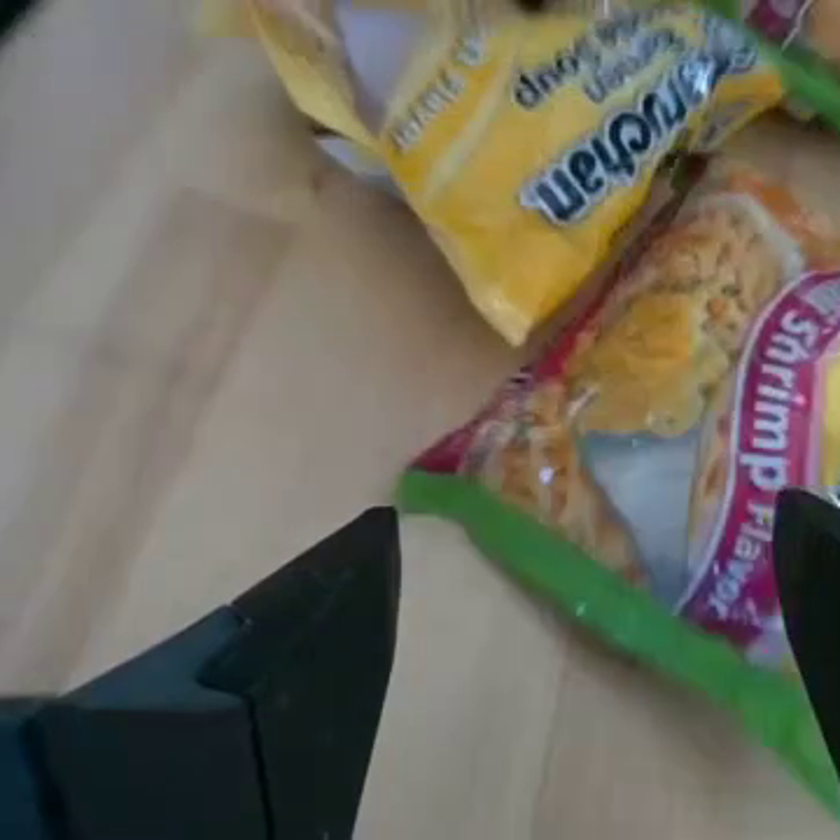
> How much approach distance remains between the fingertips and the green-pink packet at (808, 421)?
0.044m
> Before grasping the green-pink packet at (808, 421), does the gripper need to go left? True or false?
False
